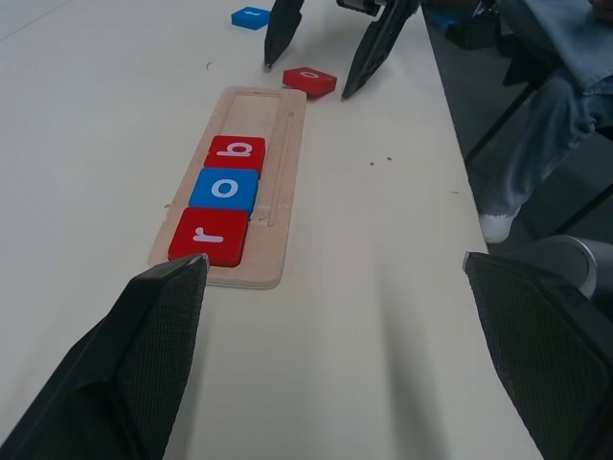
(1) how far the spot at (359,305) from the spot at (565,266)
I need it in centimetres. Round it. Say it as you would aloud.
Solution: Twenty-eight centimetres.
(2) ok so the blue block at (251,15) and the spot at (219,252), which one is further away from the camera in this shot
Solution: The blue block at (251,15).
